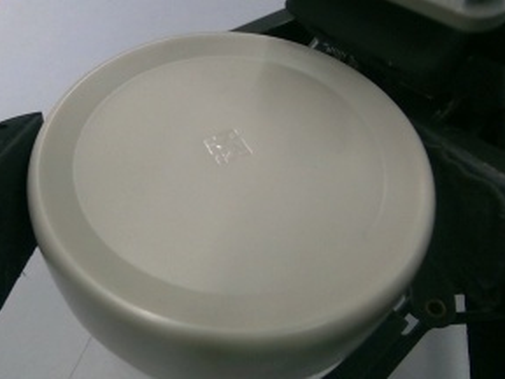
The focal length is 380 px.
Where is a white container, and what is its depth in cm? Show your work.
Pixel: (230, 186)
Edges: (30, 206), (432, 206)
Apparent size = 432 - 30 = 402 px
Actual size ≈ 7.5 cm
Distance from the camera = focal length · actual size / apparent size = 380 · 7.5 / 402 = 7.1 cm
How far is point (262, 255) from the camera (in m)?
0.066
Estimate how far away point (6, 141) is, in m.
0.079
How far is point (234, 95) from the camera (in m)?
0.087
